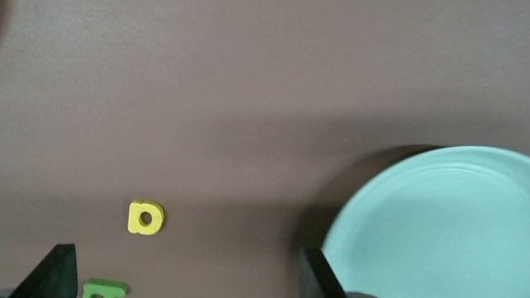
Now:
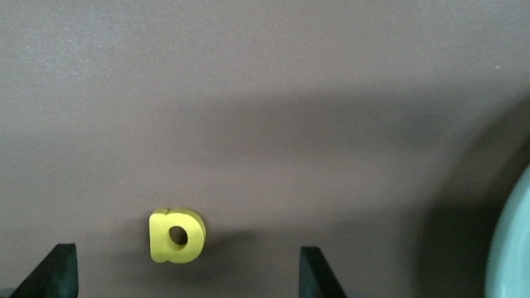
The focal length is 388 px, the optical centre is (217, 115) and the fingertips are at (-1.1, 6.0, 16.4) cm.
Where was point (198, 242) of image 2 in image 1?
[158, 222]
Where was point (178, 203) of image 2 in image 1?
[150, 197]
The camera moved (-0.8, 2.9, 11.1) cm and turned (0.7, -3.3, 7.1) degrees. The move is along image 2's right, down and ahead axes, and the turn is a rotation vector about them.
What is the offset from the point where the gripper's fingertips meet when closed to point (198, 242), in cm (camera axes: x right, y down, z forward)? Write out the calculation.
In image 1: (158, 222)
Lens distortion: small
Without the rotation = (158, 222) rotated by (-0.7, 3.3, -7.1) degrees = (194, 232)
Parallax in y = 232 - 242 = -10 px
Pixels from centre = 232 - 115 = 117 px
Depth = (focal length * move down - pixels from centre * move ahead) / parallax = (388 * 2.9 - 117 * 11.1) / (-10) = (1125.2 - 1298.7) / (-10) = -173.5 / (-10) = 17.4 cm
Right of the camera = (x - centre x) * depth / focal length = (198 - 217) * 17.4 / 388 = -0.9 cm
Down from the camera = (y - centre y) * depth / focal length = (242 - 115) * 17.4 / 388 = 5.7 cm
From the fingertips = (right, down, depth) - fingertips = (-0.9, 5.7, 17.4) - (-1.1, 6.0, 16.4) = (0.2, -0.3, 1.0) cm
Is that point where the fingertips would close? maybe
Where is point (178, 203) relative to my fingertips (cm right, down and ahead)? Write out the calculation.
In image 1: (150, 197)
Lens distortion: small
Without the rotation = (150, 197) rotated by (-0.7, 3.3, -7.1) degrees = (183, 208)
Parallax in x = 183 - 178 = 5 px, too small to triangulate
Depth by eye: about 18.3 cm
Right of the camera = (x - centre x) * depth / focal length = (178 - 217) * 18.3 / 388 = -1.8 cm
Down from the camera = (y - centre y) * depth / focal length = (203 - 115) * 18.3 / 388 = 4.2 cm
From the fingertips = (right, down, depth) - fingertips = (-1.8, 4.2, 18.3) - (-1.1, 6.0, 16.4) = (-0.7, -1.8, 1.9) cm
Is that point where the fingertips would close? no
